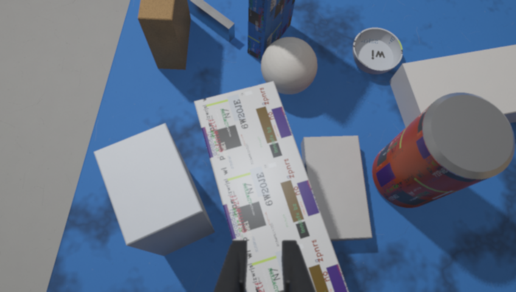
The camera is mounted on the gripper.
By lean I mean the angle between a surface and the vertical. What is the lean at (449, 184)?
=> 0 deg
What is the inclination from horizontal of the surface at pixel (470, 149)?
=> 0 deg
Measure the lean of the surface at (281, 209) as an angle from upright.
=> 90 deg
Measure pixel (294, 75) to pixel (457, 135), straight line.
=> 15.4 centimetres
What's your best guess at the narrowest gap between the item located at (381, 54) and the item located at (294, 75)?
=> 4.8 centimetres
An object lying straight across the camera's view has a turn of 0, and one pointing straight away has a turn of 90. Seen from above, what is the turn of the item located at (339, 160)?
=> 87 deg
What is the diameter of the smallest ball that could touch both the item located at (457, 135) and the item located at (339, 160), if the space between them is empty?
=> 1.4 centimetres
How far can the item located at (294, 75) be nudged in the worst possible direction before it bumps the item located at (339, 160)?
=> 4.7 centimetres
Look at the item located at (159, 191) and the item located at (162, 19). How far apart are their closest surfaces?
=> 11.1 centimetres
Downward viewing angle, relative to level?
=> 71 deg
